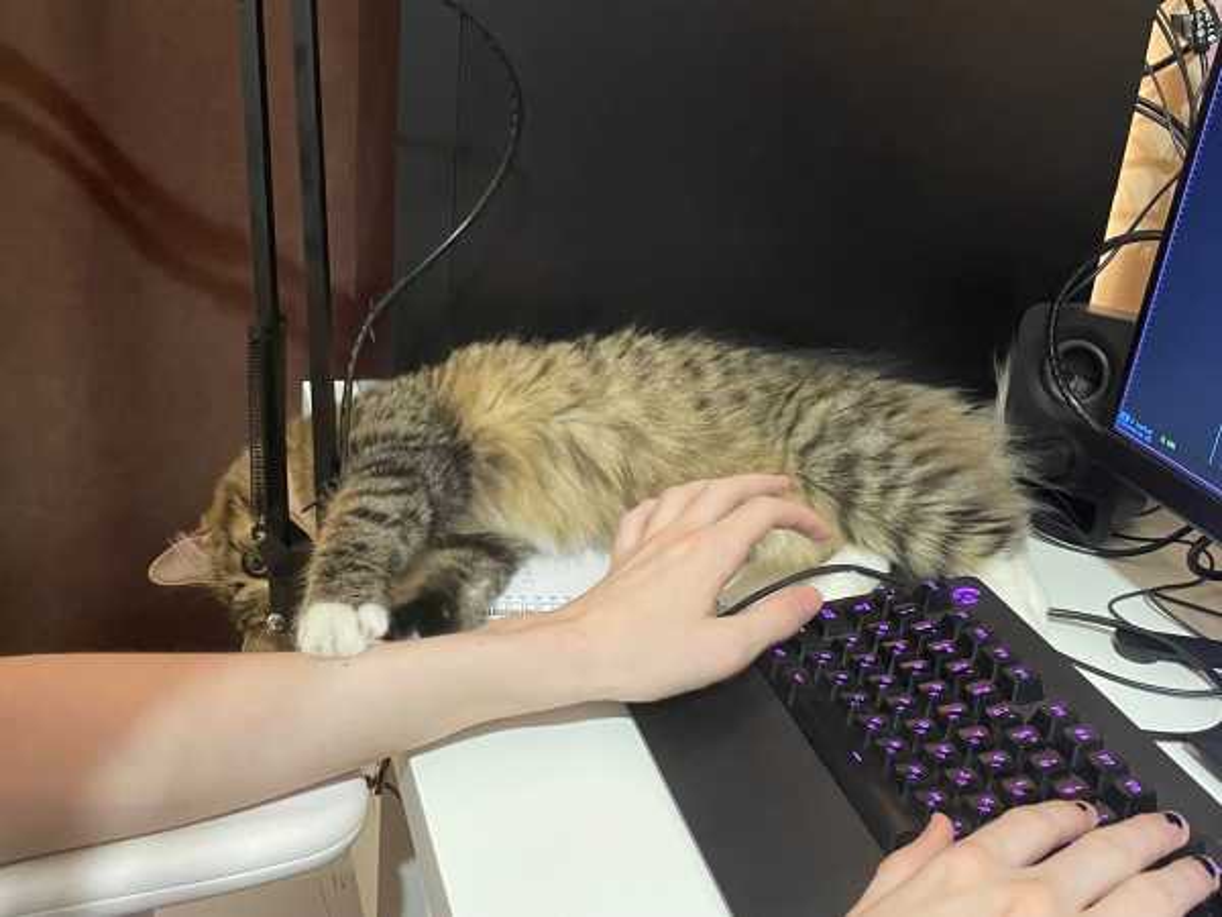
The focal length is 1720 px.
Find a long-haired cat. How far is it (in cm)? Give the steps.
Position in the image: (603, 459)
Edges: (151, 569), (1007, 441)
Apparent size = sqrt((1007 - 151)^2 + (569 - 441)^2) = 866 px
Actual size ≈ 52.0 cm
Distance = focal length * actual size / apparent size = 1720 * 52.0 / 866 = 103.3 cm
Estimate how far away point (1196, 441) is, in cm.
79.0
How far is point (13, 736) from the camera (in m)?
0.673
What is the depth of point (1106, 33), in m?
0.960
